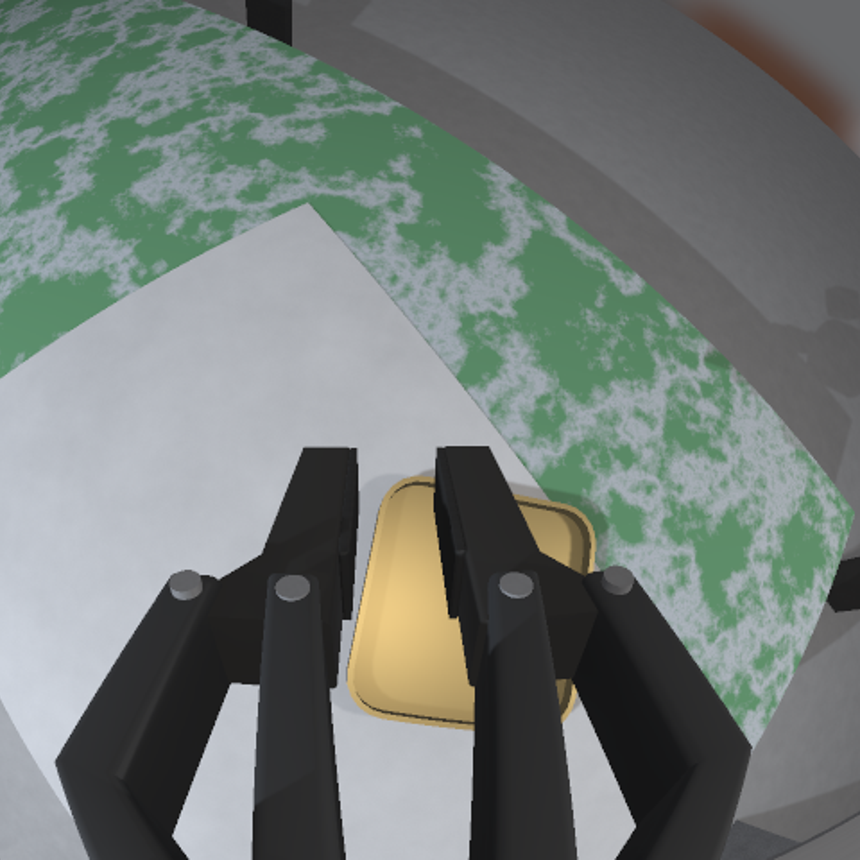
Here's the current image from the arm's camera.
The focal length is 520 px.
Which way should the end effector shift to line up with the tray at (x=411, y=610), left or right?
Right
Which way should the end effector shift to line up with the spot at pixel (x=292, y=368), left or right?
Left
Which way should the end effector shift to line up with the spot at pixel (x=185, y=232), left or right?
Left
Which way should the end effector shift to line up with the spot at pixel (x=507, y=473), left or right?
Right
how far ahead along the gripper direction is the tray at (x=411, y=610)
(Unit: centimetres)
15 centimetres
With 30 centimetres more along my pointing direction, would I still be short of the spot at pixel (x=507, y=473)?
No
